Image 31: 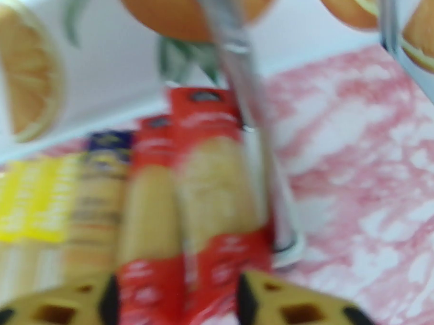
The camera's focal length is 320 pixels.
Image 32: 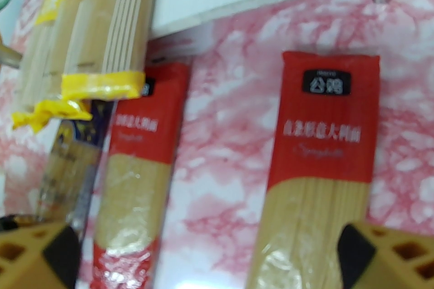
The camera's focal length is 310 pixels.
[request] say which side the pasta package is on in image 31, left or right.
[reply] left
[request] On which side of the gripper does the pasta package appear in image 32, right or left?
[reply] right
